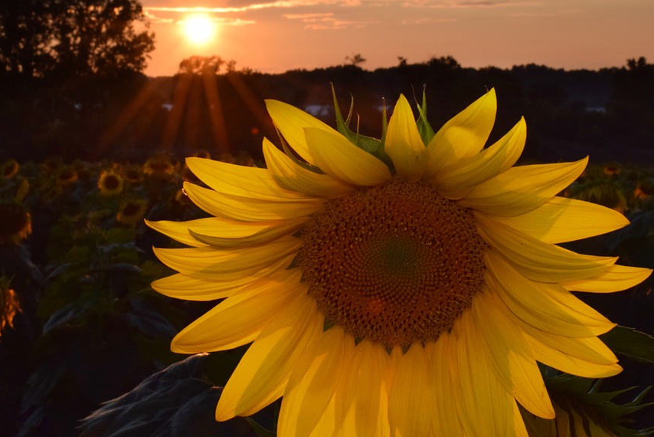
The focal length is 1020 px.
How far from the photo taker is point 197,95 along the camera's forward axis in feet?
159

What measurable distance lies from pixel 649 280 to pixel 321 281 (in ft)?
16.1

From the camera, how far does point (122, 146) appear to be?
54203 millimetres

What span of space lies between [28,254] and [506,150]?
22.0 feet

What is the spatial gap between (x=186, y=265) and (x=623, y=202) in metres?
4.79

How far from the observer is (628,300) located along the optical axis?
6140 mm

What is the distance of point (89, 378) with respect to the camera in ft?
16.7

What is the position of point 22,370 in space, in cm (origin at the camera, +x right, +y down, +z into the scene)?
(-212, 106, 705)

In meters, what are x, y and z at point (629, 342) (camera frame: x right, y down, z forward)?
(0.29, 0.12, 0.96)

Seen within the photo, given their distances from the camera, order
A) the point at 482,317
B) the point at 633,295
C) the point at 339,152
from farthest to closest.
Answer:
the point at 633,295 > the point at 482,317 > the point at 339,152

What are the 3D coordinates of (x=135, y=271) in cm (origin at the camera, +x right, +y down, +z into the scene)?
(-103, 29, 546)

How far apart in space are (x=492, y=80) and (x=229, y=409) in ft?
141

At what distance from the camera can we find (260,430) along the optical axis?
1.12 meters

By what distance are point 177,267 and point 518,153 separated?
424mm

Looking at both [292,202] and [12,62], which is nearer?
[292,202]

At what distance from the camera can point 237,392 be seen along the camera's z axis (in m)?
1.19

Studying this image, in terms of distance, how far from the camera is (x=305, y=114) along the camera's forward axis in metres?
1.06

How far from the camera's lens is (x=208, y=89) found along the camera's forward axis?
159 ft

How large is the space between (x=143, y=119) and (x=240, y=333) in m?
55.4

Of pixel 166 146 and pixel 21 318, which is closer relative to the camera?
pixel 21 318

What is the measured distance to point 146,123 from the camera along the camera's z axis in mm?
55005

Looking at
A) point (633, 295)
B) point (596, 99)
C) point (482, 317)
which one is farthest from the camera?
point (596, 99)

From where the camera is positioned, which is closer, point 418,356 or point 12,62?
point 418,356
